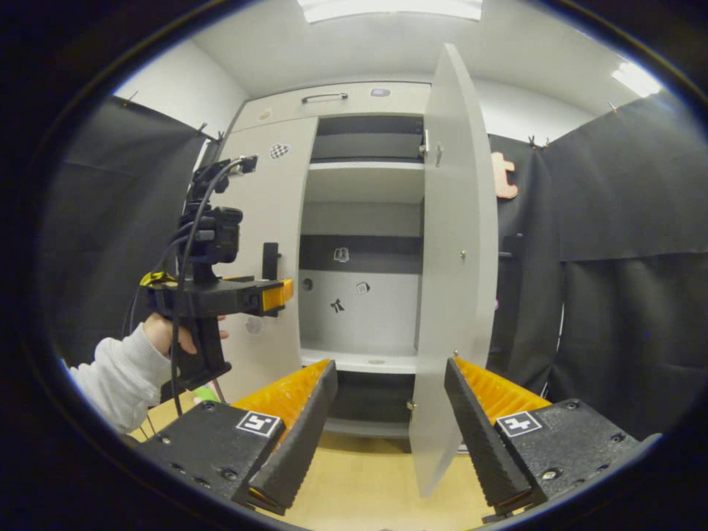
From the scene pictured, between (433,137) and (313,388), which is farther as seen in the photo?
(433,137)

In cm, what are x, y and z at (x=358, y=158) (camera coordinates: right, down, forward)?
(0.4, -37.0, 65.4)

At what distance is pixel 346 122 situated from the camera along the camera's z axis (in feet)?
1.525

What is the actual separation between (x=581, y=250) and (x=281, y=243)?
1.101 m

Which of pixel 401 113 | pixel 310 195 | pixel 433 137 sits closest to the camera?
pixel 433 137

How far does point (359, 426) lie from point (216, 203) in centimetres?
68.3

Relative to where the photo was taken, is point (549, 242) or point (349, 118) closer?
point (349, 118)

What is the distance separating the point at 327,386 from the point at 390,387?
1.677ft

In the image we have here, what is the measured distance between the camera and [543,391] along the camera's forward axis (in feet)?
2.500

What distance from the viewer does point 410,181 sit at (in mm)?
475

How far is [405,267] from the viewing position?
0.665 m

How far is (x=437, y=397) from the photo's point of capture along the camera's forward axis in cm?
22.5

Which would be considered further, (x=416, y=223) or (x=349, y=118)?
(x=416, y=223)

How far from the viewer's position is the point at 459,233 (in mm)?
194

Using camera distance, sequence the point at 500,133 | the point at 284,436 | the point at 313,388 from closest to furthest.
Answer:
the point at 284,436, the point at 313,388, the point at 500,133

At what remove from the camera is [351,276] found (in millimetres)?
700

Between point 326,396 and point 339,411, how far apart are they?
53.1 cm

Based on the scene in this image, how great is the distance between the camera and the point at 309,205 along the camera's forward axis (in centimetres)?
70.8

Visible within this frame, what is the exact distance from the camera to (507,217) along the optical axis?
2.790ft

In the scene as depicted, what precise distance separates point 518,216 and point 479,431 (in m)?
1.075

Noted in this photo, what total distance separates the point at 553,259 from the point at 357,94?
1054 mm

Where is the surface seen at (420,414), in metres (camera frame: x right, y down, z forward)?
(0.102, 0.291, 0.318)

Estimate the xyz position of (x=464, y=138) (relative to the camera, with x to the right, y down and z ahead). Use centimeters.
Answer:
(9.3, -13.1, 16.5)
